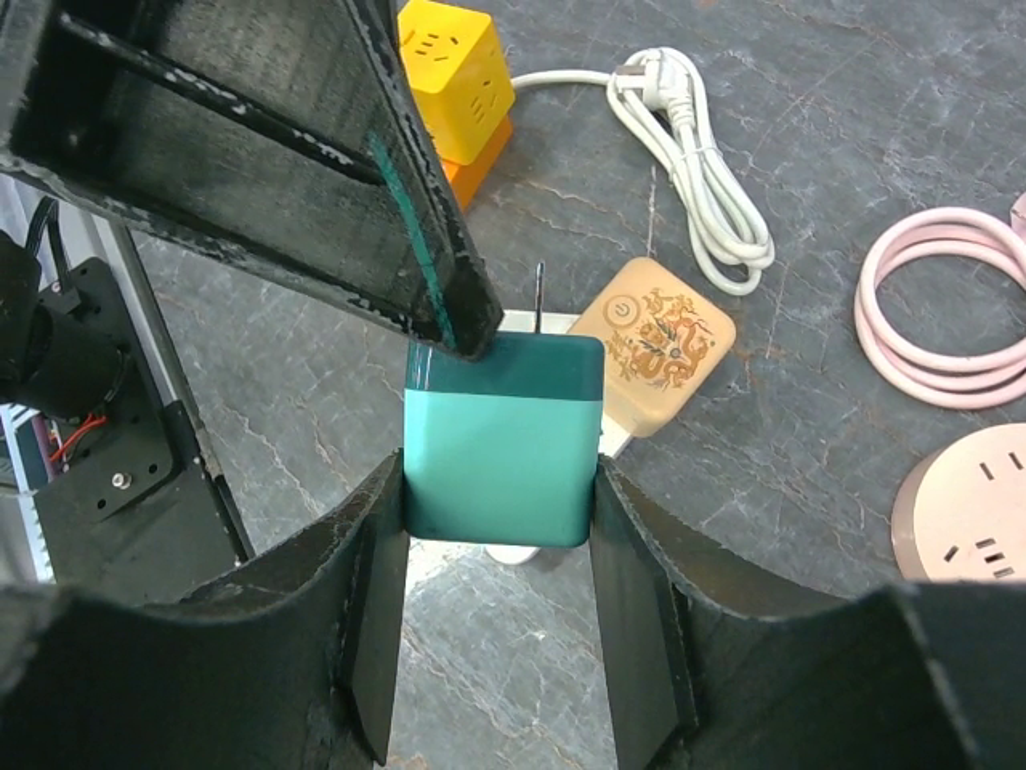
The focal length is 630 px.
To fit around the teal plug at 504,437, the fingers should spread 0.04m.
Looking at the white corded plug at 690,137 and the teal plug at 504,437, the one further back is the white corded plug.
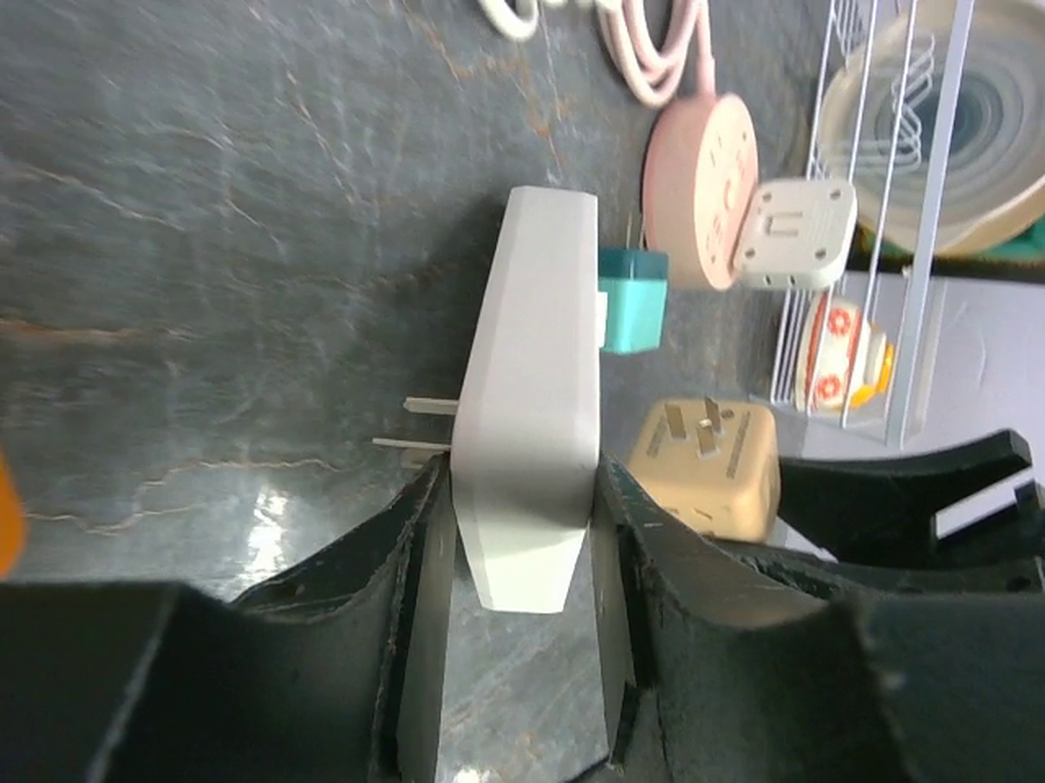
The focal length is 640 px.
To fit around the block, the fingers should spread 0.03m.
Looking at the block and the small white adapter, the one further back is the small white adapter.
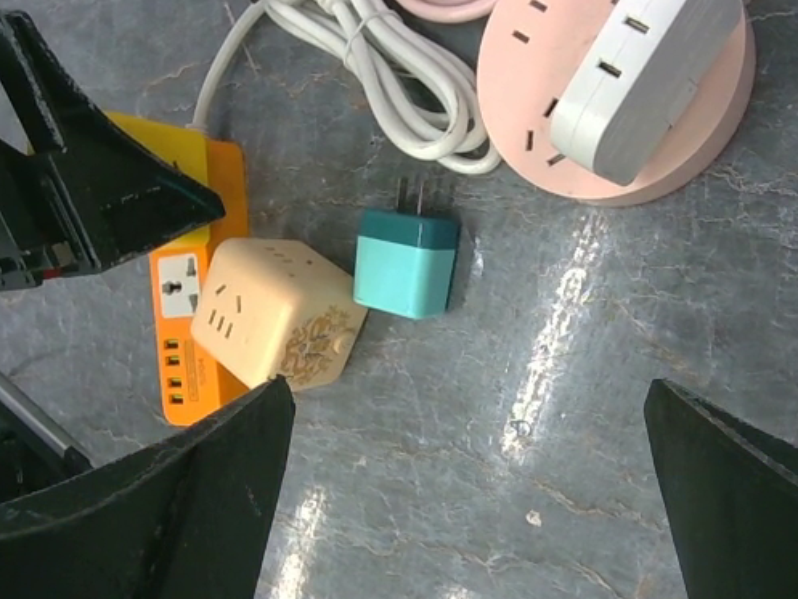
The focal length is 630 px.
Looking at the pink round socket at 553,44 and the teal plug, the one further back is the teal plug.
